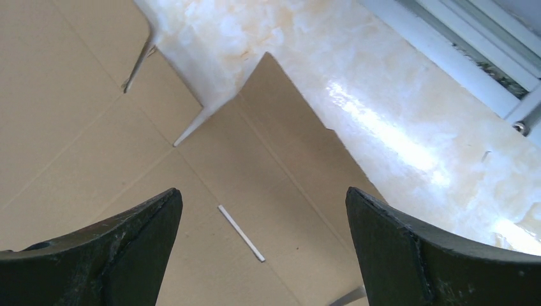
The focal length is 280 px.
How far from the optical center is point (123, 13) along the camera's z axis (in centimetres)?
21.7

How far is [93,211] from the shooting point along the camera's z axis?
0.246m

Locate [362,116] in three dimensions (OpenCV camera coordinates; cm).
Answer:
(6.8, -2.8, 20.4)

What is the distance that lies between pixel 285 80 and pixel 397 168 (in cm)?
11.0

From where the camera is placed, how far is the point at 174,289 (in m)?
0.246

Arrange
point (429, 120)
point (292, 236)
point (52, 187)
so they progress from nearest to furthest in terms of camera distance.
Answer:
point (429, 120)
point (292, 236)
point (52, 187)

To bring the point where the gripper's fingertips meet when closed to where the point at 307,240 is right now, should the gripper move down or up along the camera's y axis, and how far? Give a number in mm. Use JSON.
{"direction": "down", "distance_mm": 49}

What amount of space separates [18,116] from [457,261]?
327 millimetres

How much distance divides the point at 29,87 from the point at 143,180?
129 millimetres

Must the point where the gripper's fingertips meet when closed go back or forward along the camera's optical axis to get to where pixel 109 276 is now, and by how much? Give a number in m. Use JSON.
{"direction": "back", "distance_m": 0.068}

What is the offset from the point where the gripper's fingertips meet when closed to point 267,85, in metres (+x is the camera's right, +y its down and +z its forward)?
(0.002, -0.065, 0.030)

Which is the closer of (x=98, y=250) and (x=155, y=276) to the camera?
(x=98, y=250)

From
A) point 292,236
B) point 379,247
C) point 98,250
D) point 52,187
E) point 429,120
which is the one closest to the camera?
point 98,250

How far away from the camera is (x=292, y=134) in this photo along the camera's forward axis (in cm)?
18.8

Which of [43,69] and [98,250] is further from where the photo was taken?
[43,69]

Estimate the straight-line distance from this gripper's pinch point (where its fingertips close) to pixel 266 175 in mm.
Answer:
71

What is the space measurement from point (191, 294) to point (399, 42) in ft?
0.872

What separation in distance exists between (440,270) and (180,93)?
0.181 meters

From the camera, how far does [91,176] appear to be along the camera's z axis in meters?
0.241

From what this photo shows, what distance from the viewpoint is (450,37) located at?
0.203m

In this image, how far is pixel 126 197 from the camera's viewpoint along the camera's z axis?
0.239 m

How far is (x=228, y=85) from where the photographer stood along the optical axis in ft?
0.703

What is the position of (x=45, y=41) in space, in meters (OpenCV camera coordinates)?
(-0.189, -0.095, 0.229)

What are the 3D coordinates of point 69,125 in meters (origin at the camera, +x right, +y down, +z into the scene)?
(-0.175, -0.026, 0.237)

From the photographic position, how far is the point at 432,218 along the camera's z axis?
20.8 centimetres

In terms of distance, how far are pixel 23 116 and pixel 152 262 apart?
9.05 inches

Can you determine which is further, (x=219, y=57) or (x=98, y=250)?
(x=219, y=57)
